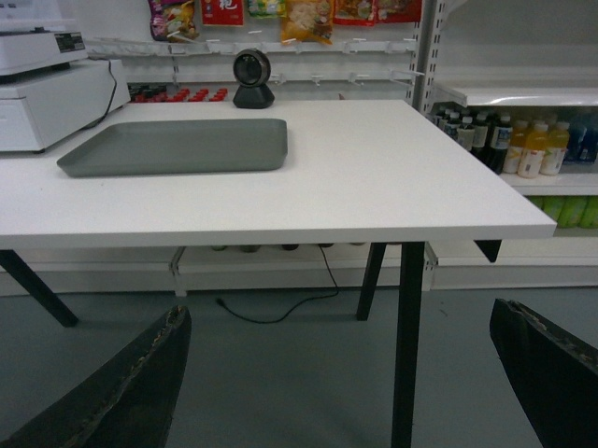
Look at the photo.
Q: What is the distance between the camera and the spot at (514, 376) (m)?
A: 0.09
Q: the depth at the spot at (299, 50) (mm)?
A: 1380
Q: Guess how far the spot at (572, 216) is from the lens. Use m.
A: 1.53
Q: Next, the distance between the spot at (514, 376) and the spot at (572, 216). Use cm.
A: 178
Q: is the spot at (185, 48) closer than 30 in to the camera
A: no
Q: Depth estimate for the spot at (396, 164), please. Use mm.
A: 604
